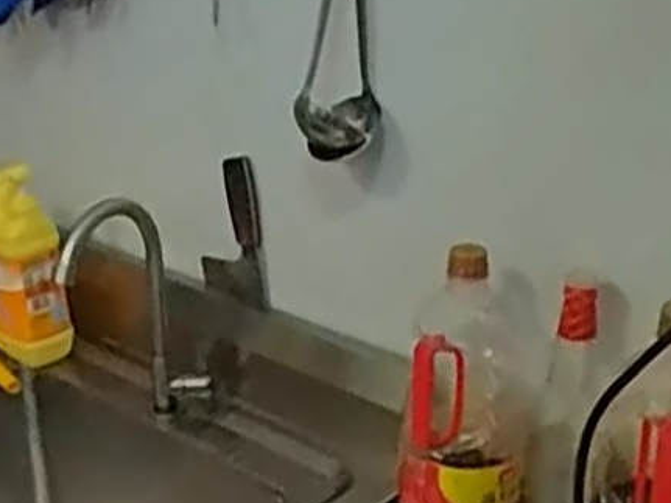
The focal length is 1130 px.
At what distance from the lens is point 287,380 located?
129.4cm

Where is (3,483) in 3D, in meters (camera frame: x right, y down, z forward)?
(-0.409, 0.286, 1.425)

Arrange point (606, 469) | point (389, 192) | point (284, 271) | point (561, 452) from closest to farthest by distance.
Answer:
point (606, 469) < point (561, 452) < point (389, 192) < point (284, 271)

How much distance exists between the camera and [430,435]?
1.010 meters

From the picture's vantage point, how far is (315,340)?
1.287 m

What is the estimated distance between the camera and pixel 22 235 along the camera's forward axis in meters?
1.401

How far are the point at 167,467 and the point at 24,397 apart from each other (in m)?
0.189

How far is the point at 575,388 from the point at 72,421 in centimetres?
64.5

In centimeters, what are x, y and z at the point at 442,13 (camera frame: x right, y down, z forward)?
(10.7, -23.7, 111.2)

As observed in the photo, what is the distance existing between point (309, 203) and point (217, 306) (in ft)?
0.684

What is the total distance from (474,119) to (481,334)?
0.728ft

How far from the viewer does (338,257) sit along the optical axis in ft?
3.989

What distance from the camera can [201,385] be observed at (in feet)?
4.214

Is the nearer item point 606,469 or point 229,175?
point 606,469

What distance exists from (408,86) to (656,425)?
41.2 cm

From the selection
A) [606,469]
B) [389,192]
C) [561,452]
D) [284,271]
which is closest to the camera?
[606,469]

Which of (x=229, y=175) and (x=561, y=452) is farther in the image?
(x=229, y=175)

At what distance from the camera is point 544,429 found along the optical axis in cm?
101.9

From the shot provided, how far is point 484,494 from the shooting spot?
993mm

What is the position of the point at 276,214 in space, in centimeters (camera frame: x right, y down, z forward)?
(-6.4, -4.1, 123.4)

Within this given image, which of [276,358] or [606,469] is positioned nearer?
[606,469]

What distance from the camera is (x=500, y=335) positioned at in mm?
1057

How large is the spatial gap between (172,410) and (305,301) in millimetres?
197
